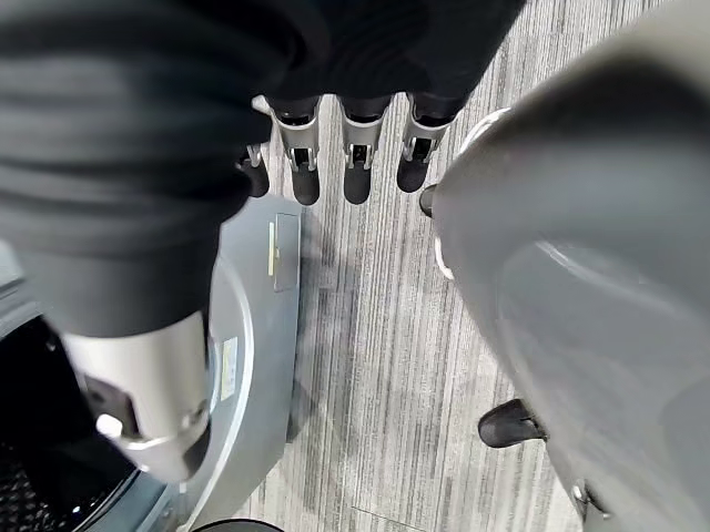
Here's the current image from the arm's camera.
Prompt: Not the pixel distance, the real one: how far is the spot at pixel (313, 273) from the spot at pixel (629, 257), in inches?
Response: 23.0 inches.

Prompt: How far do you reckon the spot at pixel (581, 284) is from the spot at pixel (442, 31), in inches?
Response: 4.0 inches.

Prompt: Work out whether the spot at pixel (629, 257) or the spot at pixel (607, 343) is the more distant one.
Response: The spot at pixel (607, 343).

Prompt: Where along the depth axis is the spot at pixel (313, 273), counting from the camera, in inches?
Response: 26.6 inches.

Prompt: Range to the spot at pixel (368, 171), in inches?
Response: 6.2 inches.

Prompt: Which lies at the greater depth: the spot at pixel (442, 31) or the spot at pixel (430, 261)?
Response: The spot at pixel (430, 261).

